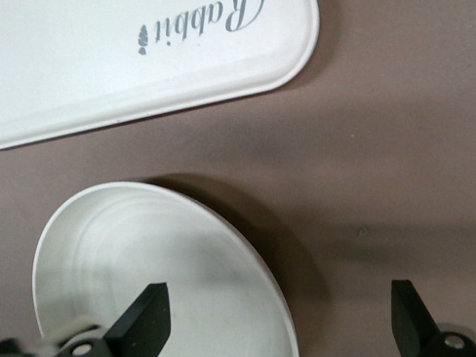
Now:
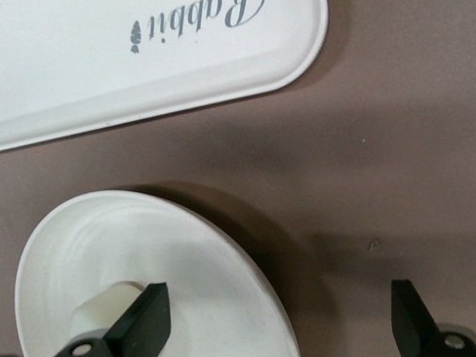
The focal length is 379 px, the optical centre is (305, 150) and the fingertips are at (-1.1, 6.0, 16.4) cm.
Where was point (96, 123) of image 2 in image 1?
[106, 119]
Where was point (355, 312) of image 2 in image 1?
[346, 294]
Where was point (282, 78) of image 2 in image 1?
[278, 79]
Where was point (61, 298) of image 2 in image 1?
[75, 283]
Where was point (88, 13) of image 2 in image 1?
[98, 17]
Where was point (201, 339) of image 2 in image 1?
[204, 319]
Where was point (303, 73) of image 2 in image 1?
[297, 74]
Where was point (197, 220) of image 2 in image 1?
[203, 211]
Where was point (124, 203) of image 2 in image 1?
[133, 194]
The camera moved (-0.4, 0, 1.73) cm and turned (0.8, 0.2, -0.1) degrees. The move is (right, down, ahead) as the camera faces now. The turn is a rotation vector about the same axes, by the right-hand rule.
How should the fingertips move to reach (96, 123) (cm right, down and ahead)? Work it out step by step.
Match in image 1: (106, 119)
Lens distortion: small
Without the rotation = (106, 119) rotated by (-0.8, -0.2, 0.1) degrees = (105, 124)
Parallax in x = 105 - 96 = 9 px, too small to triangulate
Estimated depth ≈ 21.6 cm
Right of the camera ≈ -12.1 cm
Down from the camera ≈ -1.6 cm
Offset = (right, down, depth) - fingertips = (-12.1, -1.6, 21.6) - (-1.1, 6.0, 16.4) = (-11.0, -7.6, 5.2) cm
Would the fingertips close on that exact spot? no
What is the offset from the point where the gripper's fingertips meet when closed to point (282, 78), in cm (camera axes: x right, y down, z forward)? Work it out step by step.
Match in image 1: (278, 79)
Lens distortion: small
Without the rotation = (278, 79) rotated by (-0.8, -0.2, 0.1) degrees = (277, 84)
Parallax in y = 84 - 78 = 6 px, too small to triangulate
Estimated depth ≈ 17.8 cm
Right of the camera = (x - centre x) * depth / focal length = (282 - 305) * 17.8 / 379 = -1.1 cm
Down from the camera = (y - centre y) * depth / focal length = (78 - 150) * 17.8 / 379 = -3.4 cm
Offset = (right, down, depth) - fingertips = (-1.1, -3.4, 17.8) - (-1.1, 6.0, 16.4) = (0.0, -9.4, 1.4) cm
Would the fingertips close on that exact spot? no
